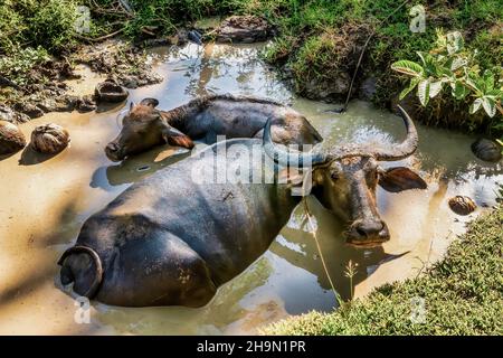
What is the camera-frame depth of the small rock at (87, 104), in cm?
607.8
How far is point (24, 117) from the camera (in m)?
5.83
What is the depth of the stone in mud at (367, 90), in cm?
635.2
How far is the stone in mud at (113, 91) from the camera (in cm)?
622.3
